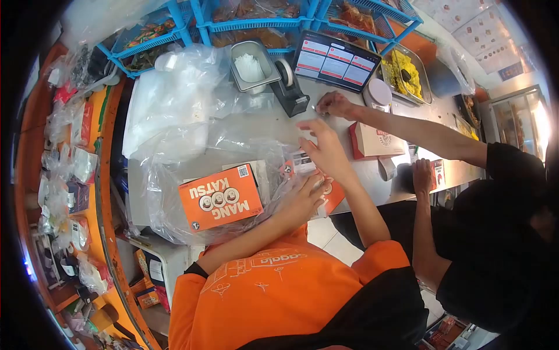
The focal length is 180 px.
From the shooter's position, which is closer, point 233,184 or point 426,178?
point 233,184

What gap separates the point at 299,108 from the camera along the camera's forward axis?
45.6 cm

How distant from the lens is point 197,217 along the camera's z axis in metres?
0.347

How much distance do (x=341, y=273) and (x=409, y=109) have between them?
26.89 inches

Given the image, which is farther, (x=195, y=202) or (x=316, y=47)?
(x=316, y=47)

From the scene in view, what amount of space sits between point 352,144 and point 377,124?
13.1cm

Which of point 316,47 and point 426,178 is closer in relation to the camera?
point 316,47

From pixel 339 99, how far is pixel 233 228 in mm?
409

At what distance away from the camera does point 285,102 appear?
1.564 ft

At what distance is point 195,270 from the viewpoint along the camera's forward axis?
0.961 feet

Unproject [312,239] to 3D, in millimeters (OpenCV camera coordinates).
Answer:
(213, 508, 1349)

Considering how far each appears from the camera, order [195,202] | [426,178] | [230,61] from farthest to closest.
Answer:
[426,178], [230,61], [195,202]

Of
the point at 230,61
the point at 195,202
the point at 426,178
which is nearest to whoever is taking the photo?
the point at 195,202

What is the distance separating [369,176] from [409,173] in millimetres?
197

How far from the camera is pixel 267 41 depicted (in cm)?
50.1

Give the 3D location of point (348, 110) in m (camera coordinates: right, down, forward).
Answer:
(0.158, -0.166, 0.415)

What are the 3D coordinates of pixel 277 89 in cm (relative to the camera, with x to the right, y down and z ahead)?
(-2.5, -24.5, 46.8)

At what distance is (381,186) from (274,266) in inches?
17.30

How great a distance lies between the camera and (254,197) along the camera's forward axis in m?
0.367

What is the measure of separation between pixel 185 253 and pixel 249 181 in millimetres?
967

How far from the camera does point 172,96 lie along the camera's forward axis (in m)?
0.381

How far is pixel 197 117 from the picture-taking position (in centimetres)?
39.7

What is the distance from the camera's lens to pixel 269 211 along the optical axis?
37.0 centimetres
